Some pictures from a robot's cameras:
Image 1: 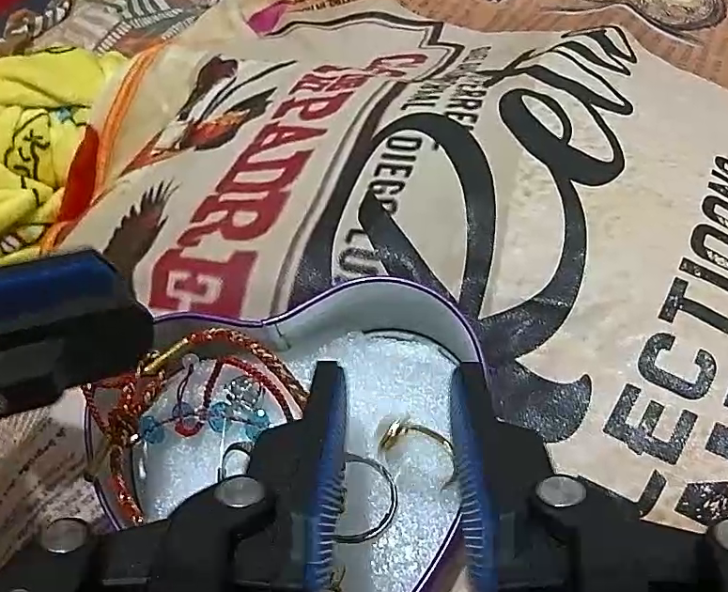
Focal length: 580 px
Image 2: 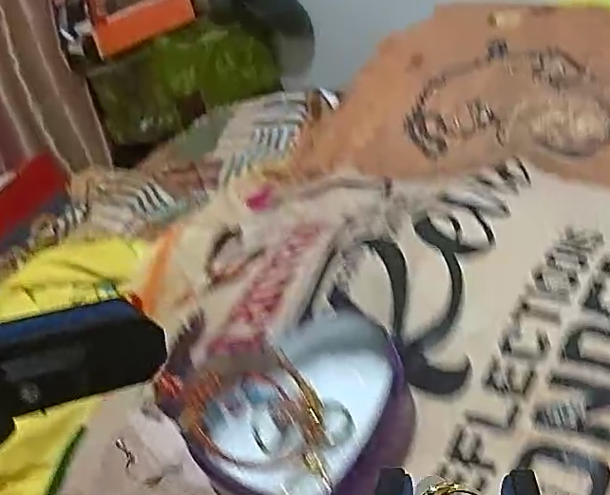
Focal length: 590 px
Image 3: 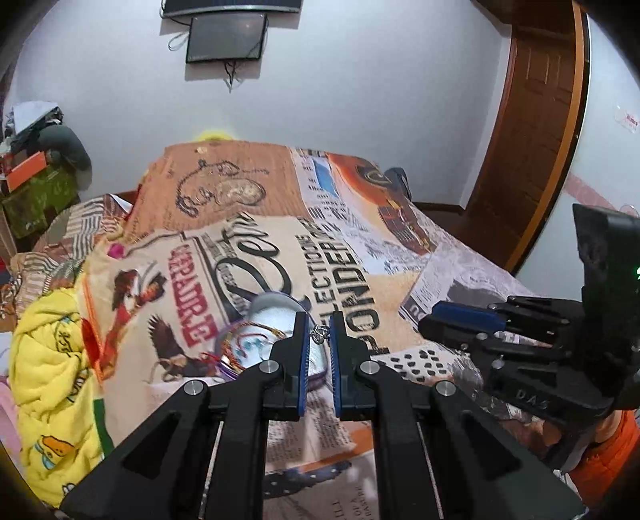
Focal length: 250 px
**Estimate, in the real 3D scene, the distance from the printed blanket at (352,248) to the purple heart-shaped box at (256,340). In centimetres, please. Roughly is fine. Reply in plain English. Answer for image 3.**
Taking depth into account, the printed blanket at (352,248) and the purple heart-shaped box at (256,340) are 21 cm apart.

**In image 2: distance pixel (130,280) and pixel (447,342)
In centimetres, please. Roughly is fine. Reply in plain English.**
The real-world distance between pixel (130,280) and pixel (447,342) is approximately 38 cm.

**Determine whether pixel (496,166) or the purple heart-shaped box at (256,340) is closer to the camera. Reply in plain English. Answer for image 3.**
Depth-wise, of pixel (496,166) and the purple heart-shaped box at (256,340), the nearer is the purple heart-shaped box at (256,340).

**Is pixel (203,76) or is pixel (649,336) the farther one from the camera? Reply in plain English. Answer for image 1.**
Of the pair pixel (203,76) and pixel (649,336), the one farther out is pixel (203,76).

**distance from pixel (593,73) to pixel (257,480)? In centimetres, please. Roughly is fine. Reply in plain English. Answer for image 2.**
The vector from pixel (593,73) to pixel (257,480) has a length of 59 cm.

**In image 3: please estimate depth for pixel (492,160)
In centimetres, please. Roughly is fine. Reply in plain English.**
The depth of pixel (492,160) is 159 cm.

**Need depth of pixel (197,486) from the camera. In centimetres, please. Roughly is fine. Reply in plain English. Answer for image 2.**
From the look of it, pixel (197,486) is 25 cm from the camera.

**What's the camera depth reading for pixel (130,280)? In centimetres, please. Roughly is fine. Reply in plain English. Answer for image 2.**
The scene depth at pixel (130,280) is 56 cm.

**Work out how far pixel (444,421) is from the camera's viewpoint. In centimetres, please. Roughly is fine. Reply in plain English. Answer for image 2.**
Pixel (444,421) sits 24 cm from the camera.

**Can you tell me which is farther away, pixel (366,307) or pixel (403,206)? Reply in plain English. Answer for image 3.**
Comparing pixel (366,307) with pixel (403,206), the object at greater depth is pixel (403,206).

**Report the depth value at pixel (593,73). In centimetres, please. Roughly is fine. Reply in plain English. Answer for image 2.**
Seen from the camera, pixel (593,73) lies at a depth of 60 cm.

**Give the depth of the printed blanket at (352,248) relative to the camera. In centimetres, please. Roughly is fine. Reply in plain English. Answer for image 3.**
The printed blanket at (352,248) has a depth from the camera of 37 cm.

